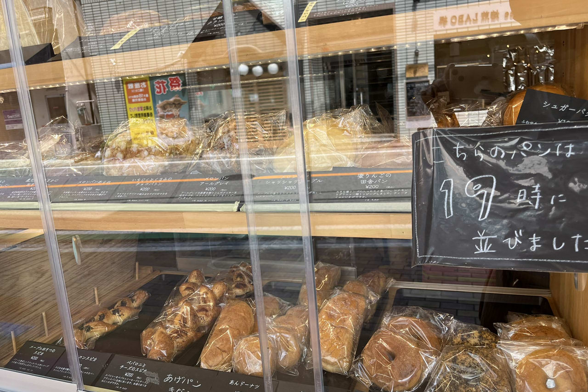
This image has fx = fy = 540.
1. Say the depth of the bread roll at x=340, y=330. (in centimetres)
76.7
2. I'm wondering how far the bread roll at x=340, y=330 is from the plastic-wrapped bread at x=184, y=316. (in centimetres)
27.6
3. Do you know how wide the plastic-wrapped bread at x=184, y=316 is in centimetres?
8.3
